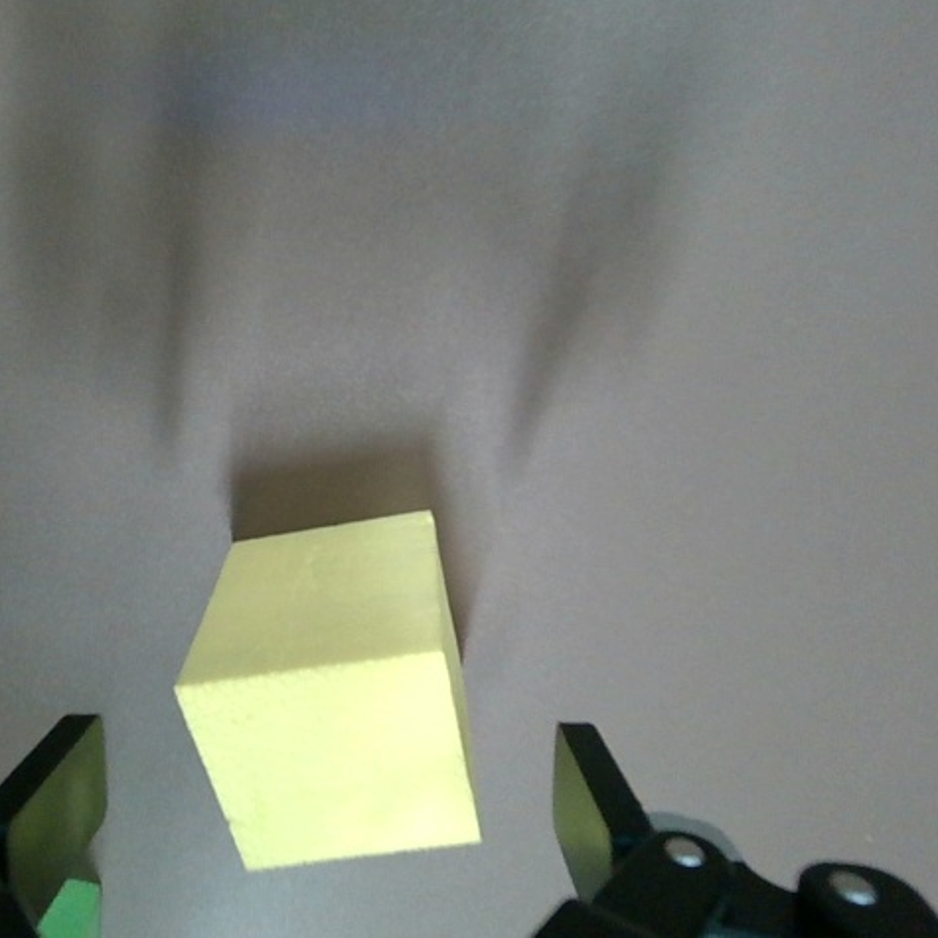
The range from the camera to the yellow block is 16.0 cm.
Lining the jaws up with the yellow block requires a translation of 0.2 cm left and 1.7 cm up.
